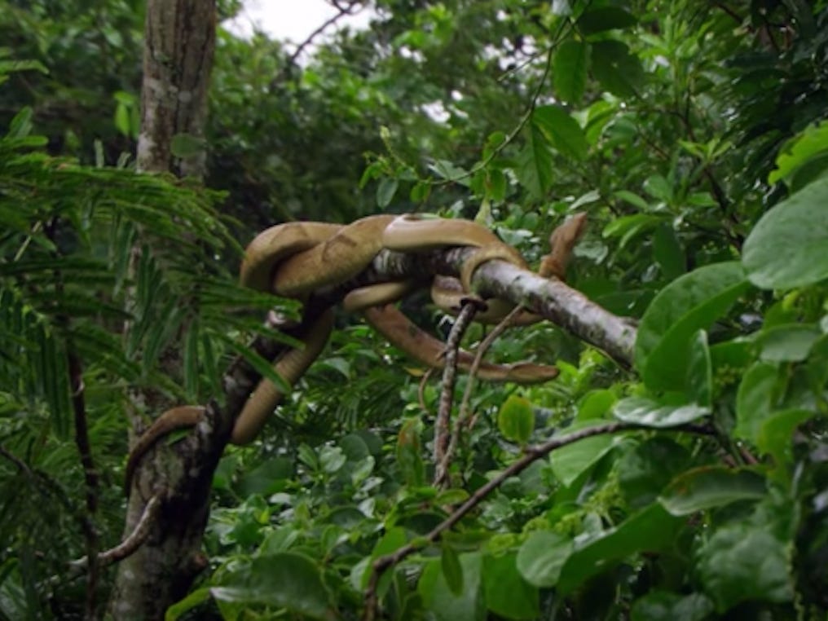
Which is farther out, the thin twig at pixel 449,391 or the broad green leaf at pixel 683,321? the thin twig
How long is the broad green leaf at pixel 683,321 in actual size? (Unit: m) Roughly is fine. about 0.11 m
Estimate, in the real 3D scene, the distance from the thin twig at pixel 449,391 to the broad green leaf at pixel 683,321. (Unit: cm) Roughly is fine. about 38 cm
